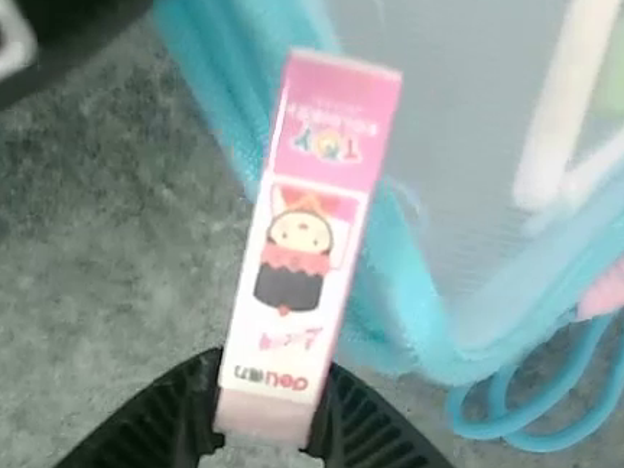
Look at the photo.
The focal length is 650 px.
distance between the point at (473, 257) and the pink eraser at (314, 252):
5 inches
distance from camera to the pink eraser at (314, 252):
5 inches
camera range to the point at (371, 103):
4 inches
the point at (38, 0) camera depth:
4 inches
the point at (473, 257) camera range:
9 inches
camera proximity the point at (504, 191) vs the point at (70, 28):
the point at (70, 28)
